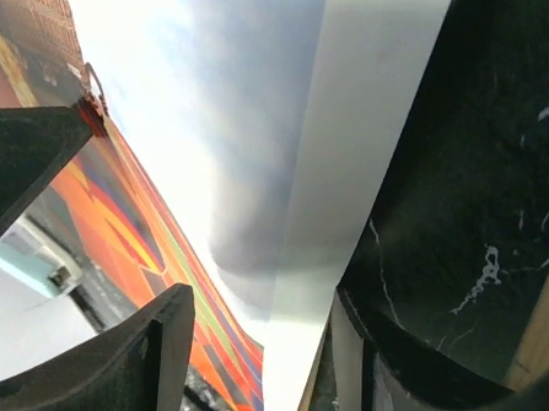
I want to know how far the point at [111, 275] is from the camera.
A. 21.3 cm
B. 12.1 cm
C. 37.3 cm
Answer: C. 37.3 cm
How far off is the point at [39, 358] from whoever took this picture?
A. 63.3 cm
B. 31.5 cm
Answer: A. 63.3 cm
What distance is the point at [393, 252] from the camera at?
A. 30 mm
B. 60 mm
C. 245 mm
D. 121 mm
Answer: D. 121 mm
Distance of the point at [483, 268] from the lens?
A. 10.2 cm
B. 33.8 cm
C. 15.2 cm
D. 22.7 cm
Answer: A. 10.2 cm
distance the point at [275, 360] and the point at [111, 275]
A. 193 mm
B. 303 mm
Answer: A. 193 mm
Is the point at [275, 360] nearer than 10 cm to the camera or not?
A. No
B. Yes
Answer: A. No
